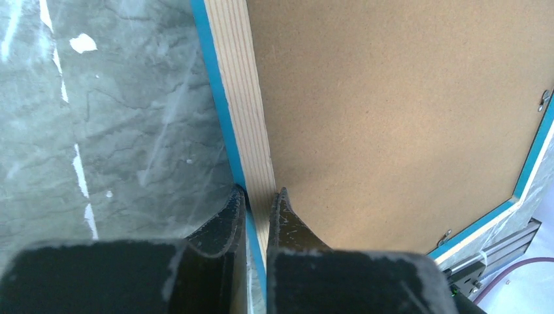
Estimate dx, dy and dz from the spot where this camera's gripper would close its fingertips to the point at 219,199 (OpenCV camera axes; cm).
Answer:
(-2.4, 0.4, 0.1)

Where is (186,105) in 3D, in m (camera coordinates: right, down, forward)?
(-0.039, -0.023, 0.121)

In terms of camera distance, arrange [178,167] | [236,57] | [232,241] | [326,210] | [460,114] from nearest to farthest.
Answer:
[232,241]
[236,57]
[178,167]
[326,210]
[460,114]

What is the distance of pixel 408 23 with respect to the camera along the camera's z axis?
0.153 metres

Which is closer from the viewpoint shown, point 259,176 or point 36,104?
point 36,104

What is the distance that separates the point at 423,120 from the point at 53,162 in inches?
8.33

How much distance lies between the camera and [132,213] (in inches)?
5.12

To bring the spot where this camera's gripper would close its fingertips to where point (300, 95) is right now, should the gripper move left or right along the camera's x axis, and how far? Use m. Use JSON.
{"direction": "right", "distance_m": 0.018}

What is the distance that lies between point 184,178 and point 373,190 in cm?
13.4

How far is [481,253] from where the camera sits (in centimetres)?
41.3

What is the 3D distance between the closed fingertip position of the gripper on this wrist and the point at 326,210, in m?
0.056

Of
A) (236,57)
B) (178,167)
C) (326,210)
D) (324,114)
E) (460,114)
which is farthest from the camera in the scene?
(460,114)

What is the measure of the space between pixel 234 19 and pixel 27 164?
3.65 inches

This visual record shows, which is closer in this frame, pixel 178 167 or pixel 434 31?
pixel 178 167

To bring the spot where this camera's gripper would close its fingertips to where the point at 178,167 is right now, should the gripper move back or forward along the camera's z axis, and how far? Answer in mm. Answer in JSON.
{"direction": "back", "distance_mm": 18}

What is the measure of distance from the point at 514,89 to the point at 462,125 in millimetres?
67

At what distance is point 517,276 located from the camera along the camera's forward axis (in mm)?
548

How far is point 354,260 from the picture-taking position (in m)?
0.033

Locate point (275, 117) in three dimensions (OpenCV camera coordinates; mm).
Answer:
(0, -20, 138)

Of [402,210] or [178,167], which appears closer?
[178,167]

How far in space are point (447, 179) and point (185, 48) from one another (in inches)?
9.72

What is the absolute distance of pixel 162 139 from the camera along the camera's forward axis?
0.123m

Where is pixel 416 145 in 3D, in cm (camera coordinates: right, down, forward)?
(10.3, -1.0, 20.7)

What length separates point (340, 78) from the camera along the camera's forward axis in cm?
14.7

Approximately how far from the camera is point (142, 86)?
110mm

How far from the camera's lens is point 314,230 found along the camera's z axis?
0.617ft

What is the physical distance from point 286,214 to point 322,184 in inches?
2.97
